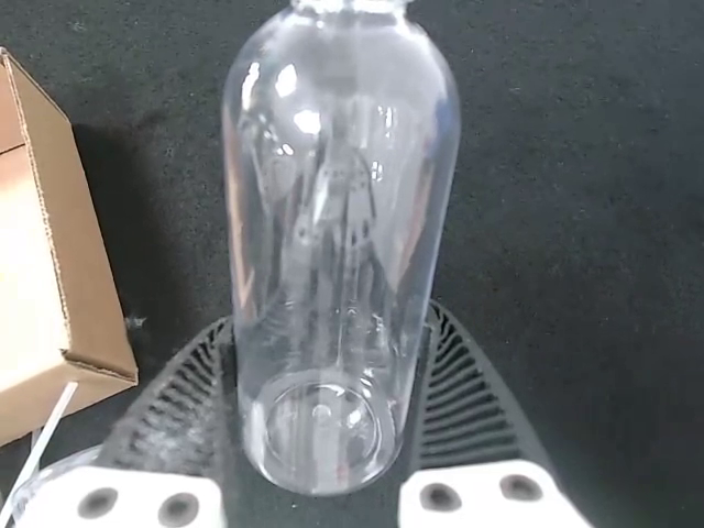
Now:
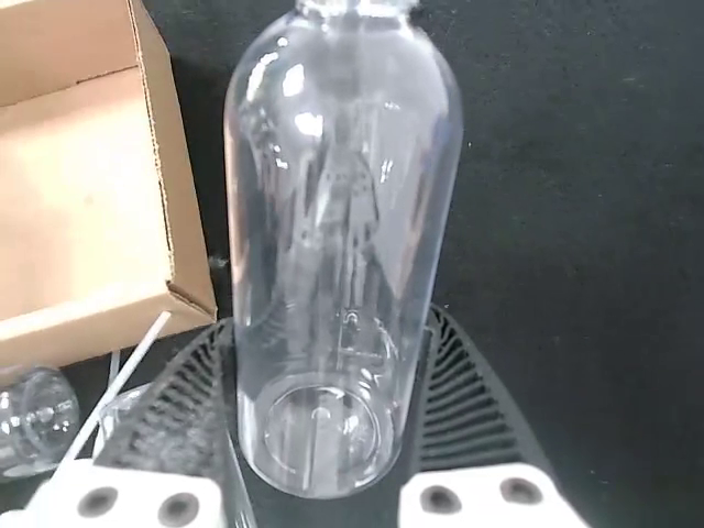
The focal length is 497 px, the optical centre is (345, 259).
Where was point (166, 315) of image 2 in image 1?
[73, 386]
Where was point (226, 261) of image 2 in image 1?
[143, 319]
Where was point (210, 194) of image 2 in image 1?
[121, 254]
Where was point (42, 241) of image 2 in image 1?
out of view
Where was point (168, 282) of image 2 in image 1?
[65, 351]
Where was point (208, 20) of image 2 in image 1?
[107, 84]
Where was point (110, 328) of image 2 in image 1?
[15, 407]
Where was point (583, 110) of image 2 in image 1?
[475, 126]
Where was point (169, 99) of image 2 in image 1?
[69, 166]
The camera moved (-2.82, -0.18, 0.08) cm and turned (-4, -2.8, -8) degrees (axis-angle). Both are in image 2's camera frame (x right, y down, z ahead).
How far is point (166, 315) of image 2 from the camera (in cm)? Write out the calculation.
In image 1: (73, 386)
Lens distortion: small
Corrected for the turn = (73, 386) rotated by (4, 2.8, 8) degrees = (95, 311)
Disparity in x = 95 − 166 = -71 px
Pixels from centre = 95 − 345 = -250 px
Depth = (focal length × move right − pixels from centre × move ahead) ÷ disparity = (497 × (-2.82) − (-250) × 0.08) ÷ (-71) = (-1401.54 − (-20)) ÷ (-71) = -1381.54 ÷ (-71) = 19.5 cm
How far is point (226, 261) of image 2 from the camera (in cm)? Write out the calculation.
In image 1: (143, 319)
Lens distortion: small
Corrected for the turn = (143, 319) rotated by (4, 2.8, 8) degrees = (168, 257)
Disparity in x = 168 − 226 = -58 px
Pixels from centre = 168 − 345 = -177 px
Depth = (focal length × move right − pixels from centre × move ahead) ÷ disparity = (497 × (-2.82) − (-177) × 0.08) ÷ (-58) = (-1401.54 − (-14.16)) ÷ (-58) = -1387.38 ÷ (-58) = 23.9 cm
